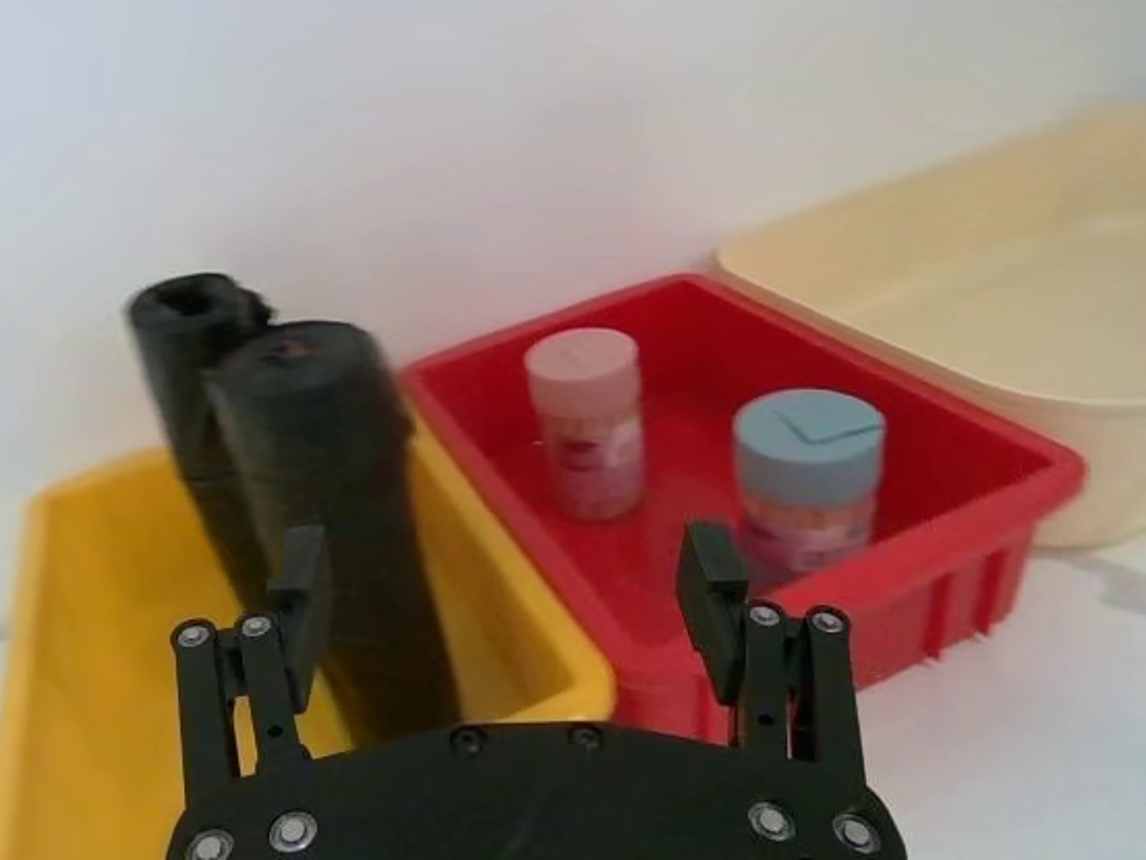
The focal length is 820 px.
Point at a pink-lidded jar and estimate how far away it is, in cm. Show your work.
Location: (581, 369)
Endpoints: (579, 330), (594, 518)
Apparent span = sqrt((594 - 579)^2 + (518 - 330)^2) = 189 px
Actual span ≈ 9.3 cm
Distance from the camera = focal length * actual span / apparent span = 820 * 9.3 / 189 = 40.3 cm
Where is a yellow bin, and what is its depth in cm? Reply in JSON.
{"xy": [83, 798], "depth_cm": 29.0}
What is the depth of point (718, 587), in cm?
15.9
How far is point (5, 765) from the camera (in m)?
0.255
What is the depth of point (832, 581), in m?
0.254
